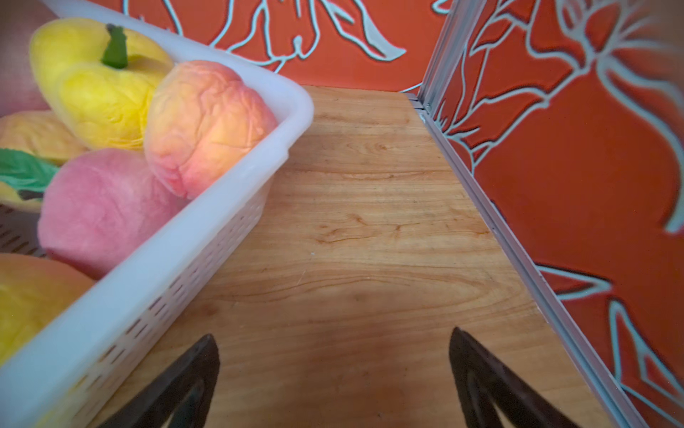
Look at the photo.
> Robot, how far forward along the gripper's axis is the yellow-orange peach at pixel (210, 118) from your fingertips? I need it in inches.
Ignoring sideways offset, the yellow-orange peach at pixel (210, 118) is ahead of the fingertips along the tool axis by 2.6 in.
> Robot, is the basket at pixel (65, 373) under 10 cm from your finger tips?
Yes
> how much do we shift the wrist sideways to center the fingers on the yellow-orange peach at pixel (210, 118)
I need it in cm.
Measured left/right from the fingertips, the yellow-orange peach at pixel (210, 118) sits 6.5 cm to the left.
